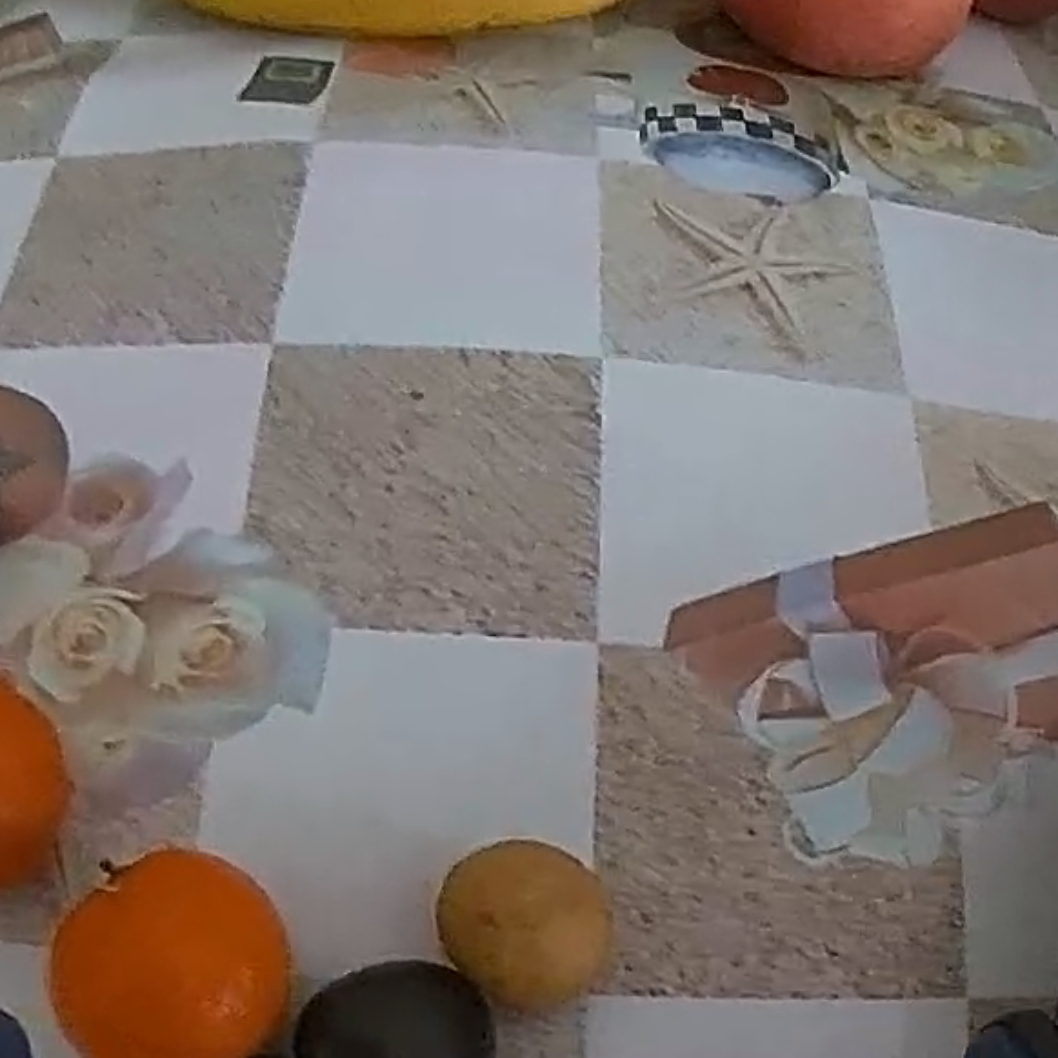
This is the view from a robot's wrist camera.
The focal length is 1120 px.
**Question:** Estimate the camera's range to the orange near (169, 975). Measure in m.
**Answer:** 0.146 metres

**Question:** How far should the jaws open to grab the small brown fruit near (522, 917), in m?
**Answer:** 0.026 metres

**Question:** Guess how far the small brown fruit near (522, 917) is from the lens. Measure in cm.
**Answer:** 15.9 centimetres

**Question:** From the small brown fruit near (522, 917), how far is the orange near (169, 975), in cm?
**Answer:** 5.1 centimetres

